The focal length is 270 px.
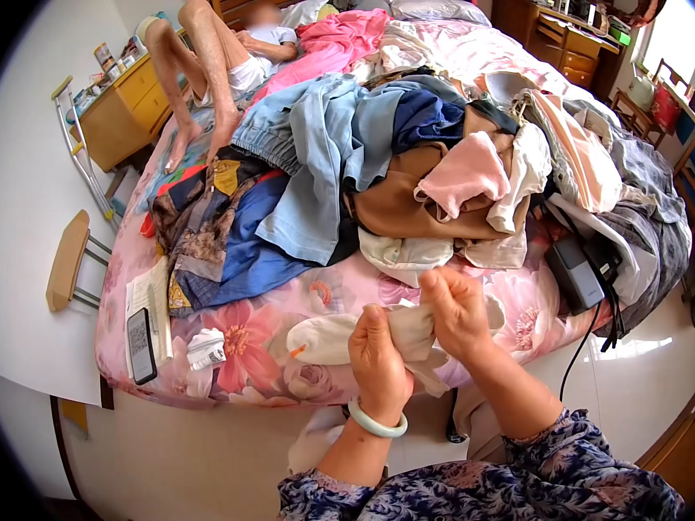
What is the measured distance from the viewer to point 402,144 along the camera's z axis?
0.40 metres

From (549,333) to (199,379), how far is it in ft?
1.95

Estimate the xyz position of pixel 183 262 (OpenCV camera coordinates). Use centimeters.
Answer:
(-29.1, 0.6, 40.8)

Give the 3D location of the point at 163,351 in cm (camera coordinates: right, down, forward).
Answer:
(-35.9, 17.6, 40.3)

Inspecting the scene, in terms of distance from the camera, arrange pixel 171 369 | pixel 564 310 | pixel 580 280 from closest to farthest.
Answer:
pixel 580 280 < pixel 564 310 < pixel 171 369

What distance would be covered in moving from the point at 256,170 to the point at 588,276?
0.62 metres

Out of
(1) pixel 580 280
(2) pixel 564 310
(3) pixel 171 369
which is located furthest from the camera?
(3) pixel 171 369

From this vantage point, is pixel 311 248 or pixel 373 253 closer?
pixel 373 253

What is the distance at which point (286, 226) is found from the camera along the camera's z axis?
436 mm

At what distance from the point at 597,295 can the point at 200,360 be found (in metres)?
0.66

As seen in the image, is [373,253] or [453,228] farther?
[373,253]

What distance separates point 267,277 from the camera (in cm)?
44.3

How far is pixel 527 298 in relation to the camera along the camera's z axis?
34.5 cm

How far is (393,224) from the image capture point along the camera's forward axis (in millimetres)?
384

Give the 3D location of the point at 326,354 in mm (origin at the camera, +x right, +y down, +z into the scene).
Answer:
(-30, 131, 355)

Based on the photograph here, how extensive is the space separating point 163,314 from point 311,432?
0.36m

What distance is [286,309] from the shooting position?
16.49 inches

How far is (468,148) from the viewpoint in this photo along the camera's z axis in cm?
31.9

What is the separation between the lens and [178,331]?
437mm

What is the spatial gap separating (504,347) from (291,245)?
38.0 cm

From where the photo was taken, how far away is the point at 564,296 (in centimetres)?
33.7

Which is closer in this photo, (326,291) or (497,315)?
(497,315)

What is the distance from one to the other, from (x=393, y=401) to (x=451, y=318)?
11.0 cm
